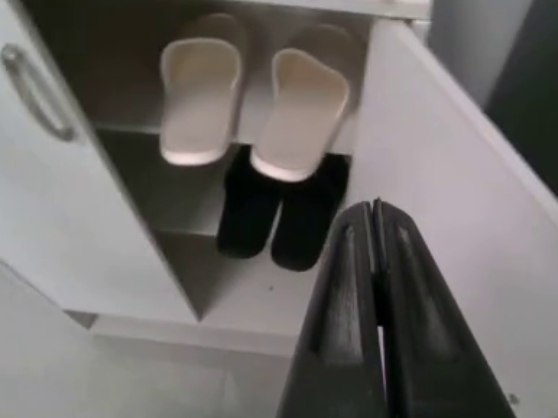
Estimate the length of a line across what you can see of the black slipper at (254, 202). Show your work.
Physical size ≈ 8.4 cm
Opposite edges: (226, 199), (278, 206)
Apparent size = √((278 − 226)² + (206 − 199)²) = 52 px
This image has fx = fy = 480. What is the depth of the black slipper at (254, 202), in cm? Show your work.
Depth = focal length × physical size / apparent size = 480 × 8.4 / 52 = 77.5 cm
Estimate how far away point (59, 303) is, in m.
0.907
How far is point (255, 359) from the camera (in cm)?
108.3
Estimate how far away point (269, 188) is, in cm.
79.1
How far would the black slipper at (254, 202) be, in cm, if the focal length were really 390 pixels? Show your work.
Depth = focal length × physical size / apparent size = 390 × 8.4 / 52 = 63.0 cm
